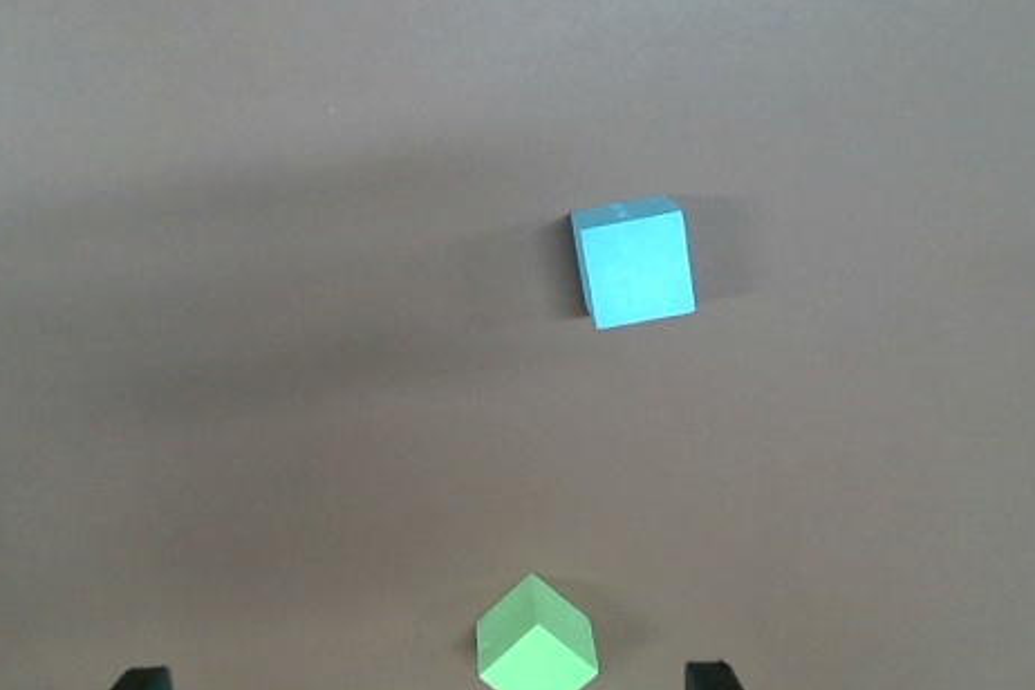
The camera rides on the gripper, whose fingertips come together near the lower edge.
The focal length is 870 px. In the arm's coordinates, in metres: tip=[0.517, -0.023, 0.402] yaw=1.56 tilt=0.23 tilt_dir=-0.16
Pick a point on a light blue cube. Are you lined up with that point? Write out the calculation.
Light blue cube: pixel (630, 245)
Going straight down, the gripper lands at: (486, 235)
Gap right in the picture: about 0.082 m
Gap up in the picture: about 0.005 m
Picture right, in the arm's axes = (cos(yaw), sin(yaw)) = (cos(1.56), sin(1.56)) = (0.011, 1.000)
Picture up, in the arm's axes = (-sin(yaw), cos(yaw)) = (-1.000, 0.011)
Move = gap right * picture right + gap up * picture up = 0.082 * (0.011, 1.000) + 0.005 * (-1.000, 0.011) = (-0.004, 0.082) m
Target = tip + move = (0.517, -0.023) + (-0.004, 0.082) = (0.513, 0.059) m
Distance to move = sqrt((-0.004)^2 + 0.082^2) = 0.082 m
Lined up (within 0.02 m)? 0.082 >= 0.02, so no
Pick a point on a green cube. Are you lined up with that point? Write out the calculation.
Green cube: pixel (536, 637)
Going straight down, the gripper lands at: (486, 235)
Gap right in the picture: about 0.032 m
Gap up in the picture: about -0.262 m
Picture right, in the arm's axes = (cos(yaw), sin(yaw)) = (cos(1.56), sin(1.56)) = (0.011, 1.000)
Picture up, in the arm's axes = (-sin(yaw), cos(yaw)) = (-1.000, 0.011)
Move = gap right * picture right + gap up * picture up = 0.032 * (0.011, 1.000) + (-0.262) * (-1.000, 0.011) = (0.262, 0.029) m
Target = tip + move = (0.517, -0.023) + (0.262, 0.029) = (0.779, 0.006) m
Distance to move = sqrt(0.262^2 + 0.029^2) = 0.264 m
Lined up (within 0.02 m)? 0.264 >= 0.02, so no
